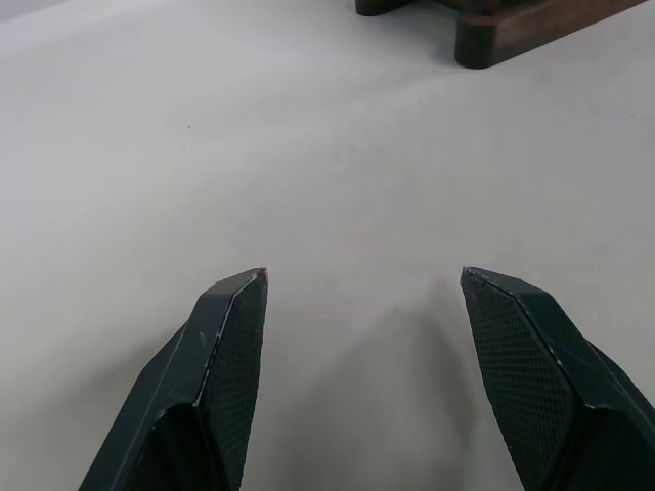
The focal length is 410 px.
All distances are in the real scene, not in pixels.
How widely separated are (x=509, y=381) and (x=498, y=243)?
0.048m

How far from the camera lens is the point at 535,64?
181mm

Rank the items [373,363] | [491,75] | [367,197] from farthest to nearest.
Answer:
[491,75]
[367,197]
[373,363]

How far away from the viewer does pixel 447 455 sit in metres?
0.083

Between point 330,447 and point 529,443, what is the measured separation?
0.039 metres

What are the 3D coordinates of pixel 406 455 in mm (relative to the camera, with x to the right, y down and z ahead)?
(17, 44, 84)

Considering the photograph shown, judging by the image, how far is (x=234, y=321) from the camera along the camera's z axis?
78 millimetres

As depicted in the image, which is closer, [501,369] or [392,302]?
[501,369]

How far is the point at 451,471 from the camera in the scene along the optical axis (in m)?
0.081

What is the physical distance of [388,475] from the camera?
8.3 cm

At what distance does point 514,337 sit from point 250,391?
55 mm

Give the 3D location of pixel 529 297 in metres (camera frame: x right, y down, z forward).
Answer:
(0.038, 0.010, 0.076)

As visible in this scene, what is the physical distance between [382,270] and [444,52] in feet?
0.458

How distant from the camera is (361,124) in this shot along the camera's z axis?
0.543 ft

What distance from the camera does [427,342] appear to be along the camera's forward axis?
0.100m

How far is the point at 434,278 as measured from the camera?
0.112 meters

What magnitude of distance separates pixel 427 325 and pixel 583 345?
4.2 centimetres

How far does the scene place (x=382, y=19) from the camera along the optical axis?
23.5 cm

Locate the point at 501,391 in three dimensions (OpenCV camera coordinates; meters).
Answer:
(0.036, 0.030, 0.084)

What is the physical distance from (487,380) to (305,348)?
1.71 inches

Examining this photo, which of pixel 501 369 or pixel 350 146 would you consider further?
pixel 350 146

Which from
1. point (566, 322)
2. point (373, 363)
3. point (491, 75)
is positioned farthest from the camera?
point (491, 75)
